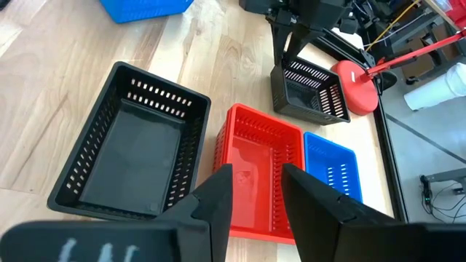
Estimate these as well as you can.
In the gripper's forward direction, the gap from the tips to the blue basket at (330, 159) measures 26.2 cm.
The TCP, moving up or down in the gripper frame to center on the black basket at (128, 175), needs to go 8.0 cm down.
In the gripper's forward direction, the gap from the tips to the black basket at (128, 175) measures 13.0 cm.
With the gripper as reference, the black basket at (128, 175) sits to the left.
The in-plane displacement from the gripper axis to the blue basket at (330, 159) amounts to 15.2 cm to the right and 12.9 cm down.
